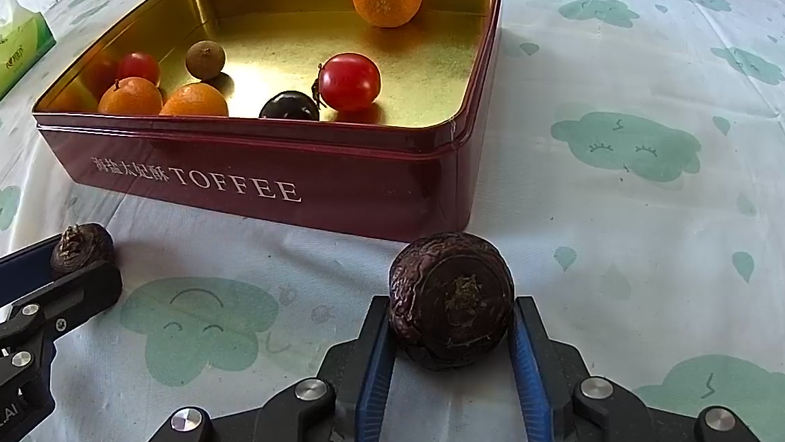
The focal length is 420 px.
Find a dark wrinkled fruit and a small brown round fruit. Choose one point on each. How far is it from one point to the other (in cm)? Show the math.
Dark wrinkled fruit: at (452, 288), depth ≈ 10.7 cm
Small brown round fruit: at (204, 59), depth ≈ 20.4 cm
Difference across the image ≈ 17.8 cm
Depth difference = 20.4 - 10.7 = 9.7 cm
Total distance = sqrt(difference across the image^2 + depth difference^2) = sqrt(17.8^2 + 9.7^2) = 20.3 cm
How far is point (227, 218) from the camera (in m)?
0.15
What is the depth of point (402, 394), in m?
0.11
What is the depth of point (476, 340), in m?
0.11
